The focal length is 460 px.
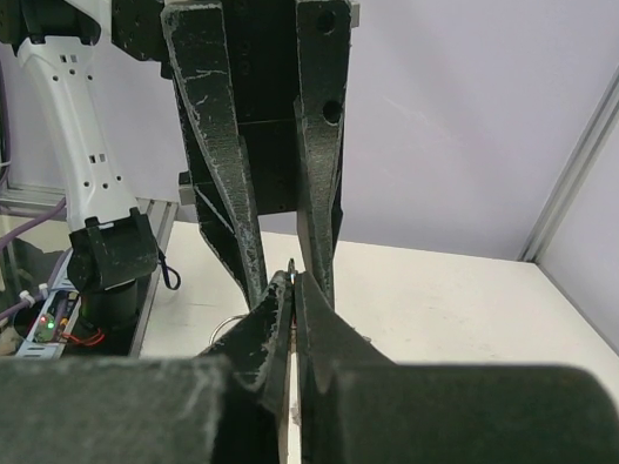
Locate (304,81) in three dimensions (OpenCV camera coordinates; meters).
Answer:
(-0.002, -0.057, 0.172)

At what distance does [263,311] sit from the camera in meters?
0.106

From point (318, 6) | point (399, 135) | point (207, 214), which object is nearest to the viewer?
point (318, 6)

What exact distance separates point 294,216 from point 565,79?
52.3cm

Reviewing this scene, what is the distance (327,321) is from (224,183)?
8.4 cm

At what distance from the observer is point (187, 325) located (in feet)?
1.879

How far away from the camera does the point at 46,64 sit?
1.433 ft

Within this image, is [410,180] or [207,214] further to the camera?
[410,180]

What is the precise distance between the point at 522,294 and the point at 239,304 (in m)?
0.503

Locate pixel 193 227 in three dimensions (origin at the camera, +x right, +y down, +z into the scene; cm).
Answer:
(-19.7, -0.8, 77.1)

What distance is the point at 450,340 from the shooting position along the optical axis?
2.169ft

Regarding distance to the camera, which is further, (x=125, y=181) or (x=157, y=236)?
(x=157, y=236)

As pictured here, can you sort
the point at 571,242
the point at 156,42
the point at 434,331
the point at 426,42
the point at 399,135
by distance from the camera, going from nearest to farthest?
the point at 156,42 → the point at 434,331 → the point at 426,42 → the point at 399,135 → the point at 571,242

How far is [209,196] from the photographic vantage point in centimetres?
20.2

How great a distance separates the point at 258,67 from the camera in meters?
0.180

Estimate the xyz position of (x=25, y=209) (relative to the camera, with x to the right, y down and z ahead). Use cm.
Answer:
(-46.5, -3.6, 73.0)

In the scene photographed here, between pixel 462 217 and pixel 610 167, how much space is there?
26.2 cm

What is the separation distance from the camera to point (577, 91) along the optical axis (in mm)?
795

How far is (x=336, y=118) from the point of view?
17.8cm

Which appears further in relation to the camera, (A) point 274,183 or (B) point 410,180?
(B) point 410,180

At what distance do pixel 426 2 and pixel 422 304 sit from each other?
463 mm

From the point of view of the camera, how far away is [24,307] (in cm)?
54.3

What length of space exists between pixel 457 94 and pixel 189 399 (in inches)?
32.39
